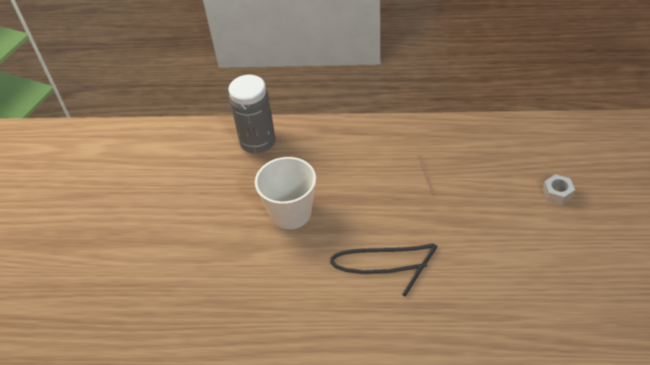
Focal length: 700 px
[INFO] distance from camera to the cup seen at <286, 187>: 107 centimeters
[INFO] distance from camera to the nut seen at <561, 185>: 106 centimeters
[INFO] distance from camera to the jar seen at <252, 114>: 108 centimeters
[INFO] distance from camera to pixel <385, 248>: 100 centimeters
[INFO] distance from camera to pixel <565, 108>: 219 centimeters
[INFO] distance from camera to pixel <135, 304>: 98 centimeters
